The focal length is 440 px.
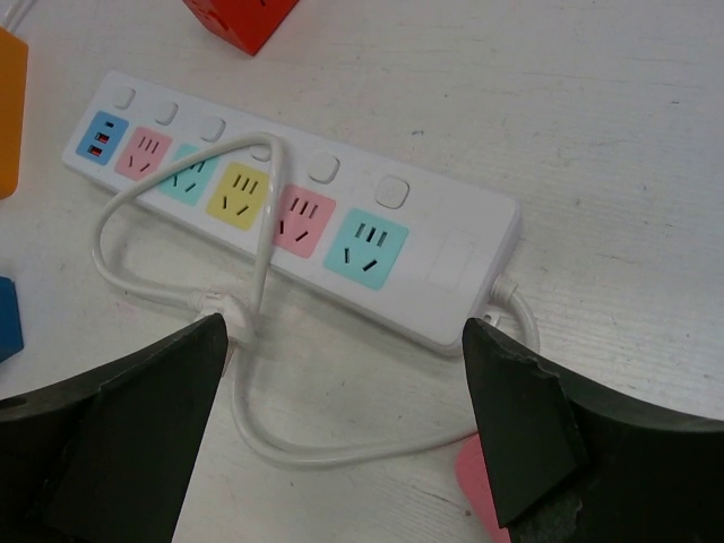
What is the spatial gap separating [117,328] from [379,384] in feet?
0.605

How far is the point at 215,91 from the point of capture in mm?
317

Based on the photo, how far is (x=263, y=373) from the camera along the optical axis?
9.92 inches

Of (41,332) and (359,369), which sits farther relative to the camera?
(41,332)

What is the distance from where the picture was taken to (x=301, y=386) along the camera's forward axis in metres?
0.243

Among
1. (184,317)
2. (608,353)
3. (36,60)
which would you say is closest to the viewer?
(608,353)

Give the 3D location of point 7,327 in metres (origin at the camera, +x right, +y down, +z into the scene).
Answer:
(-0.251, 0.035, 0.310)

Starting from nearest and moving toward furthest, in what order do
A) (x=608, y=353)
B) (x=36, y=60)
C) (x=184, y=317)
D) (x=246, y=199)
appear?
1. (x=608, y=353)
2. (x=246, y=199)
3. (x=184, y=317)
4. (x=36, y=60)

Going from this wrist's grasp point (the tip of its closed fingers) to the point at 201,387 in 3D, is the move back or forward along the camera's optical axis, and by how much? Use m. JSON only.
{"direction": "back", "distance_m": 0.020}

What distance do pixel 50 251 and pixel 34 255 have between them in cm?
1.6

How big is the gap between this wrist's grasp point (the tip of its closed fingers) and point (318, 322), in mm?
102

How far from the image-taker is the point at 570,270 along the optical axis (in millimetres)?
215

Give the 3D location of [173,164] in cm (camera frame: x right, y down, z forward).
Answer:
(-11.2, -6.8, 26.2)

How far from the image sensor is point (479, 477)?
191mm

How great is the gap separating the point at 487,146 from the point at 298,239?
0.115m

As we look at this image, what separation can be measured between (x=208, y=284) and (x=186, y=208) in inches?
1.93

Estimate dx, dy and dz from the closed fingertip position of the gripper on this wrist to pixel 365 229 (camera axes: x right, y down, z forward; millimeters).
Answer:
(8, -41, 71)

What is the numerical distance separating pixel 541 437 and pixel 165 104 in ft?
0.961

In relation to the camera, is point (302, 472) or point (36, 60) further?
point (36, 60)

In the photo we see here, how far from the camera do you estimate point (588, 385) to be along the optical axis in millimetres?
90

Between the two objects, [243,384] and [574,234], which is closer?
[574,234]

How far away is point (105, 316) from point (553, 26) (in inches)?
13.09

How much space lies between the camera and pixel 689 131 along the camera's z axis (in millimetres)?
214

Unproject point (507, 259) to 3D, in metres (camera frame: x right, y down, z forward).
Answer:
(0.070, -0.009, 0.215)

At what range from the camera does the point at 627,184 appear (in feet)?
0.710

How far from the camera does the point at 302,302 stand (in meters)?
0.255

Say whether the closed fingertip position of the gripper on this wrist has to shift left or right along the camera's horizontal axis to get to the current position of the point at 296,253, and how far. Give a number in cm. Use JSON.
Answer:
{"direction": "left", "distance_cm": 2.7}
